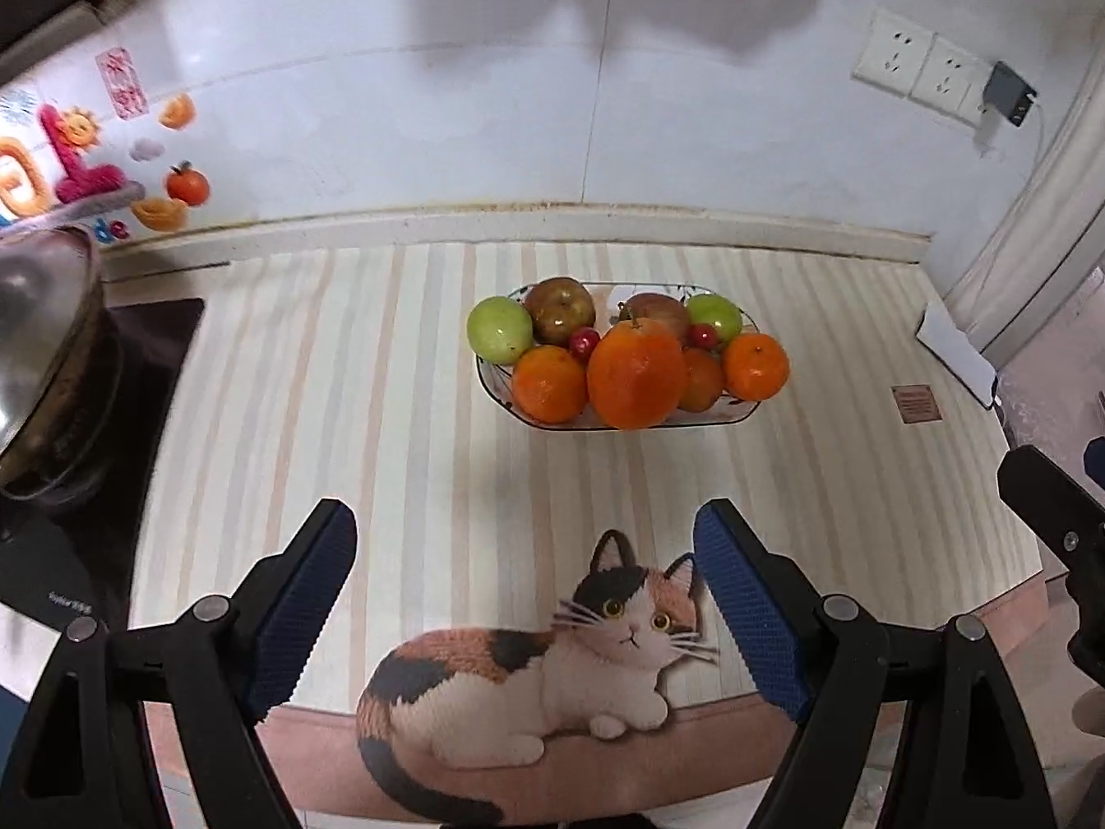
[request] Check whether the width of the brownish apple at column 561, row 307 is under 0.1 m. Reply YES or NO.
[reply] YES
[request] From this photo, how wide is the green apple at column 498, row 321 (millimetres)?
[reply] 53 mm
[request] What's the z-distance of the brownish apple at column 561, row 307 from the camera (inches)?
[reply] 16.9 in
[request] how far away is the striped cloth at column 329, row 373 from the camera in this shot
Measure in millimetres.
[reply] 459 mm
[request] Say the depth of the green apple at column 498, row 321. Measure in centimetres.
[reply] 40.4 cm
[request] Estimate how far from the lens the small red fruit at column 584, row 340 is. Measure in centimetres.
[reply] 41.2 cm
